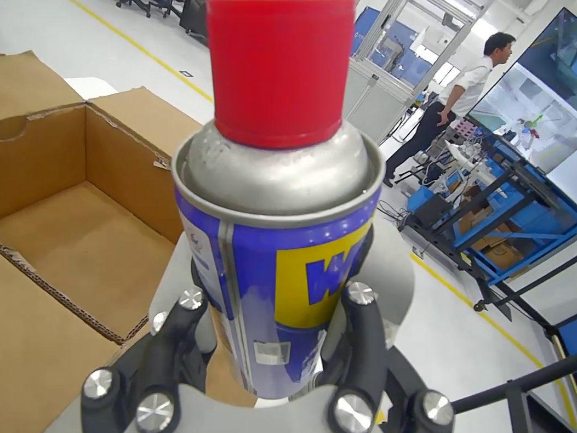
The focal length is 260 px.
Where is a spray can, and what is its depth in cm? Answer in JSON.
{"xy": [278, 184], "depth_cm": 6.5}
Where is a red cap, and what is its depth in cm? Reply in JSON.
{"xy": [280, 51], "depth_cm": 5.3}
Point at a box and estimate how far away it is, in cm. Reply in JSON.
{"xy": [53, 226], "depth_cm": 40.2}
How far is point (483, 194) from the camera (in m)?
2.153
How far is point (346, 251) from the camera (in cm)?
7.6
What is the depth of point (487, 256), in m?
2.647
